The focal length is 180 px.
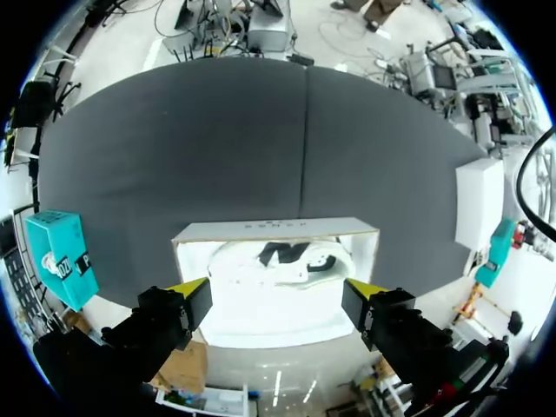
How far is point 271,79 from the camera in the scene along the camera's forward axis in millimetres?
321

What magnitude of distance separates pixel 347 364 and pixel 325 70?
295.7 cm

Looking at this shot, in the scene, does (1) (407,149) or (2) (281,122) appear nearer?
(2) (281,122)

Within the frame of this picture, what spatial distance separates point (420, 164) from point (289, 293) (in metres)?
0.490

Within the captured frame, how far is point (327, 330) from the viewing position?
1.147ft

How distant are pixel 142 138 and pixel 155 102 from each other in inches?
3.65

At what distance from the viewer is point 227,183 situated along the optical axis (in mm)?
361

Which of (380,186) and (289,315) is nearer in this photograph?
(289,315)

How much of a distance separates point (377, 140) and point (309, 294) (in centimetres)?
38.1

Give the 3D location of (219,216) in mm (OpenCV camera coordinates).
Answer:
(-125, 7, 374)

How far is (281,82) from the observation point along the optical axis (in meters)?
0.325

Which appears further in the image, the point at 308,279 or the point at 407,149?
the point at 407,149

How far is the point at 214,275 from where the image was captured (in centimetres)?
30.9

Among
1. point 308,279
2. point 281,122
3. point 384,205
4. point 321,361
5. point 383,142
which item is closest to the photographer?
point 308,279

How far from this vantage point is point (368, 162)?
383 millimetres

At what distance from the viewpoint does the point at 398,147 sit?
0.383m

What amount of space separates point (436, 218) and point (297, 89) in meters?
0.581

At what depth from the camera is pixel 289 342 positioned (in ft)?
1.141

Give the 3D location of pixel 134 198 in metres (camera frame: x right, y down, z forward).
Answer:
(-0.347, -0.036, 0.340)

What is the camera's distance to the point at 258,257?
0.332m

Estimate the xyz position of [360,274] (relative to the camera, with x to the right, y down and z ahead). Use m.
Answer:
(0.174, 0.131, 0.347)

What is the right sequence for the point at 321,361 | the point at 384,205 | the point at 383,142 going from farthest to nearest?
the point at 321,361 > the point at 384,205 > the point at 383,142

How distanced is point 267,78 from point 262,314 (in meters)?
0.490
